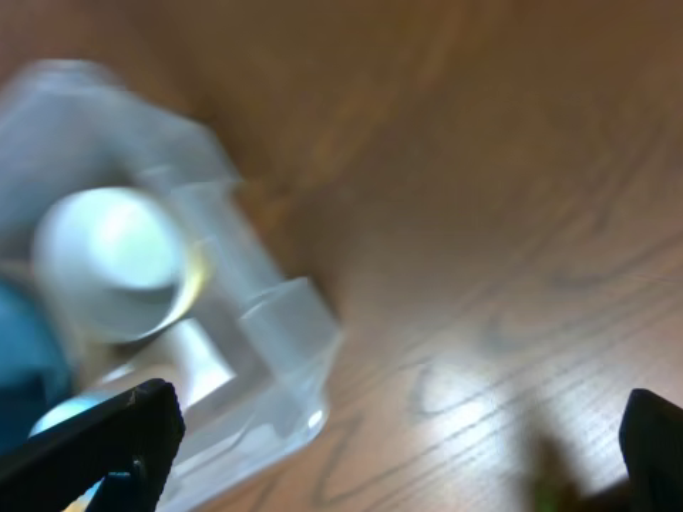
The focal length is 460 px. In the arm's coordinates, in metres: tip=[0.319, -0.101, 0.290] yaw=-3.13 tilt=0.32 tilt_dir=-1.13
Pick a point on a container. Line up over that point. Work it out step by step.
Container: at (64, 137)
Spot straight below the gripper: (445, 247)
Gap right in the image ~ -0.256 m
Gap up in the image ~ 0.082 m
Image right, in the arm's axes = (cos(yaw), sin(yaw)) = (cos(-3.13), sin(-3.13)) = (-1.000, -0.012)
Image up, in the arm's axes = (-sin(yaw), cos(yaw)) = (0.012, -1.000)
Move = gap right * image right + gap up * image up = -0.256 * (-1.000, -0.012) + 0.082 * (0.012, -1.000) = (0.257, -0.079) m
Goal = tip + move = (0.319, -0.101) + (0.257, -0.079) = (0.576, -0.180) m
Length of the move = sqrt(0.257**2 + (-0.079)**2) = 0.269 m
Lined up to begin with (within 0.02 m)? 0.269 >= 0.02, so no
